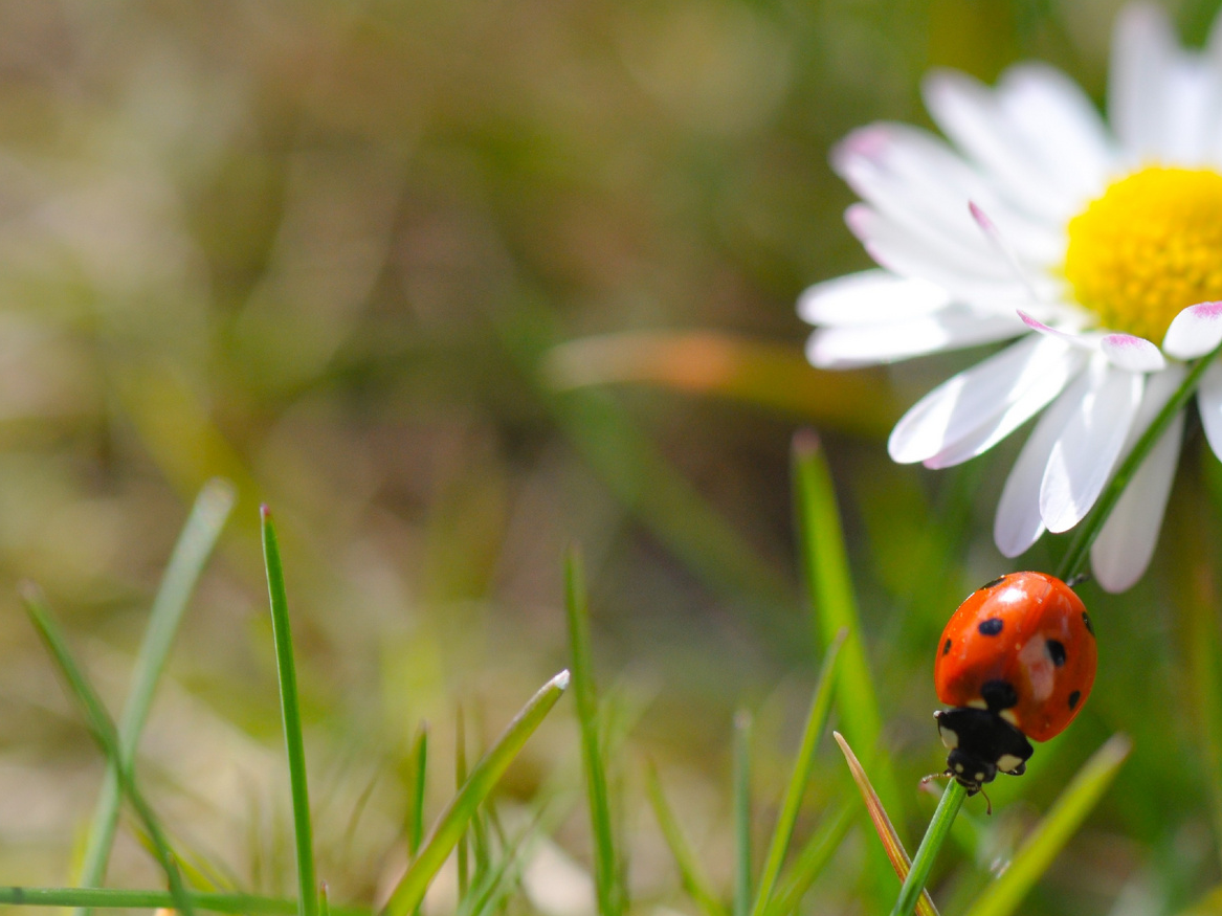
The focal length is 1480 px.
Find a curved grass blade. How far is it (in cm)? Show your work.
Pixel: (836, 602)
Edge pixels: (799, 431), (887, 806)
Apparent size = sqrt((887 - 799)^2 + (806 - 431)^2) = 385 px
Real size ≈ 1.3 cm
Distance from the camera = focal length * real size / apparent size = 1480 * 1.3 / 385 = 5.0 cm
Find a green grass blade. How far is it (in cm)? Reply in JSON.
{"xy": [155, 900], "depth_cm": 4.1}
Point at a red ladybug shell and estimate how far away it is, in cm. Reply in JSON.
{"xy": [1020, 651], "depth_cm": 4.2}
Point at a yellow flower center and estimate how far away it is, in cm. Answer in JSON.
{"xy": [1194, 253], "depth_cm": 4.9}
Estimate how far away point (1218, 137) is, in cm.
6.2
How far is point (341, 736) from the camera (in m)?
0.059
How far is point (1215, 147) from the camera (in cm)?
6.1
